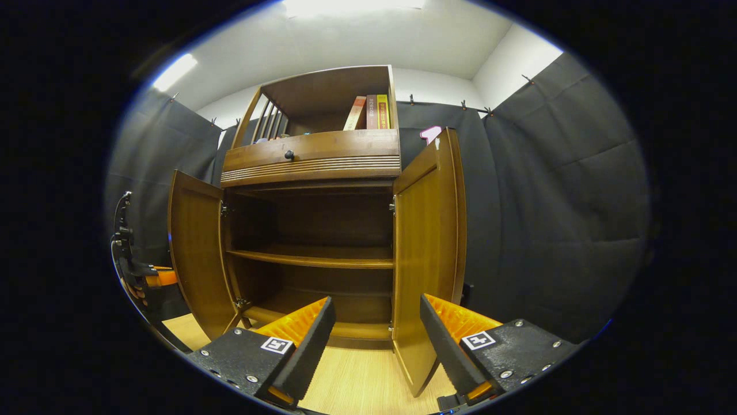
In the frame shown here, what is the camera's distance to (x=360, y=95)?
719 mm

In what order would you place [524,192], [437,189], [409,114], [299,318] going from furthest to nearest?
[409,114] > [524,192] > [437,189] > [299,318]

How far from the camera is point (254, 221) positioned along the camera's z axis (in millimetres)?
642

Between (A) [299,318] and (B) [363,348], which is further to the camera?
(B) [363,348]

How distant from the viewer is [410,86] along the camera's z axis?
1546 mm

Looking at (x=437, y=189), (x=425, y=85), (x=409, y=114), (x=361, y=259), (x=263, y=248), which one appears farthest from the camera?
(x=425, y=85)

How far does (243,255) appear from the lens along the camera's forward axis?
18.08 inches

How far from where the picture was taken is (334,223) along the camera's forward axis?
795mm

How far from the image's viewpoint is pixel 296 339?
7.5 cm

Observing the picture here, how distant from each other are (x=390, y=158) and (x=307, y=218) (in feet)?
1.79

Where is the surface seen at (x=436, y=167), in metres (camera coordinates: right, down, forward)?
(0.073, -0.055, 0.187)

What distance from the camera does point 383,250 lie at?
2.083 ft

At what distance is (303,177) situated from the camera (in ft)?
1.40

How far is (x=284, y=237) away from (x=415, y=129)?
97.9cm

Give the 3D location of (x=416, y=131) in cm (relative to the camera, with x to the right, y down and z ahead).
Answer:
(27.2, -53.0, 96.0)

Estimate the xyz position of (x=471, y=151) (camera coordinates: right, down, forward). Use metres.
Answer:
(0.605, -0.407, 0.920)

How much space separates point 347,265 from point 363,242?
0.33m

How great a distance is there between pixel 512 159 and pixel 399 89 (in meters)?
1.47

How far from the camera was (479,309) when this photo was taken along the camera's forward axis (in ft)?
2.65

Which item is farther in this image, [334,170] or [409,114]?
[409,114]

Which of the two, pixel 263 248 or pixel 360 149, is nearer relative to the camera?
pixel 360 149

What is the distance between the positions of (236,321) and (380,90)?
1.23 meters

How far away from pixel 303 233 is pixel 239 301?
18.03 inches
